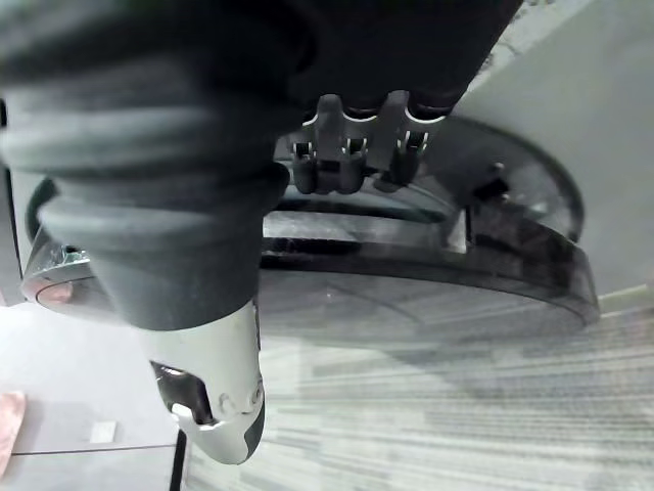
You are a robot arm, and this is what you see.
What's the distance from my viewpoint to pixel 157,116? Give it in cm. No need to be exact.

4 centimetres.

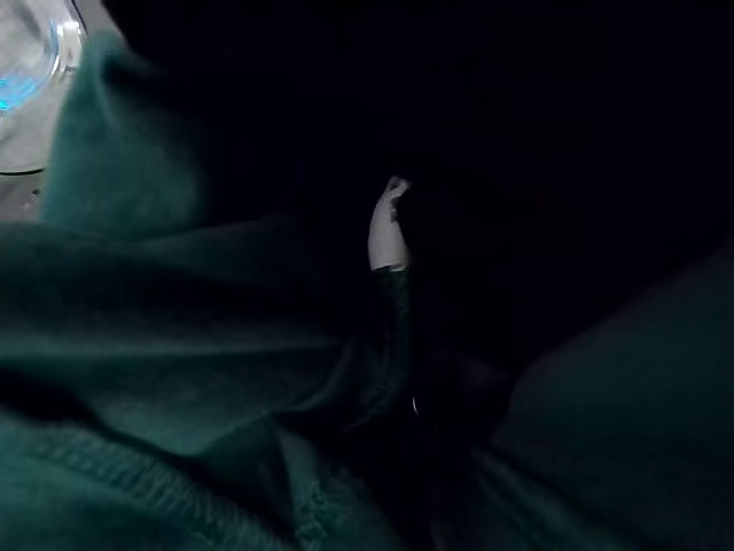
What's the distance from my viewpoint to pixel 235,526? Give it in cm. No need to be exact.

6 centimetres.

